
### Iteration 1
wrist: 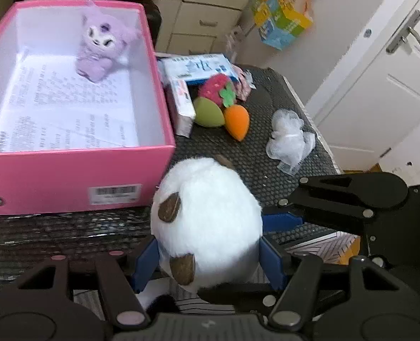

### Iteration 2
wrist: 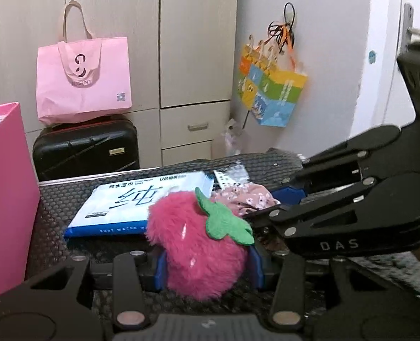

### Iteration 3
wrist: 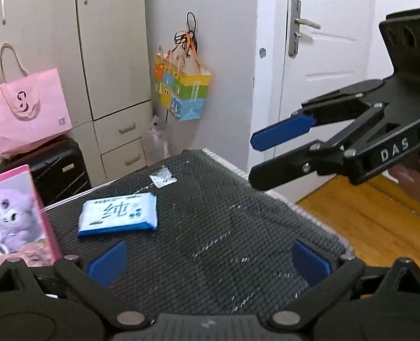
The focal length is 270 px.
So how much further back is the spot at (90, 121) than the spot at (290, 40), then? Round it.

30 centimeters.

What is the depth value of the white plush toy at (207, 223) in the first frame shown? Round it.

14 centimeters.

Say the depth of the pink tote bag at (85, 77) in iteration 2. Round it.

75 centimeters.

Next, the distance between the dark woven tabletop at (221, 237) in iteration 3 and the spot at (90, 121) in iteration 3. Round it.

101 centimeters.

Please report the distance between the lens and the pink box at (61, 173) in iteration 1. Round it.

19 centimeters.

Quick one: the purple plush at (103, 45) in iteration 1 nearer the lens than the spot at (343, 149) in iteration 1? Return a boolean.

True

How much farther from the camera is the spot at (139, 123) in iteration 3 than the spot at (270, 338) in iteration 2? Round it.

132 centimeters.

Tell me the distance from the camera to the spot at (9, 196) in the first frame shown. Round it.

19 centimeters.

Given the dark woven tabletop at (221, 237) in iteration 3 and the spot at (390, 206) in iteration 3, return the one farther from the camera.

The spot at (390, 206) in iteration 3.

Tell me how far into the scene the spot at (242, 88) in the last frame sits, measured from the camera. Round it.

89 centimeters.

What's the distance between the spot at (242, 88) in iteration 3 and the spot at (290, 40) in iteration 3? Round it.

26 centimeters.

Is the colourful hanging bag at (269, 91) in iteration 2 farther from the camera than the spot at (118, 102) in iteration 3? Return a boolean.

False

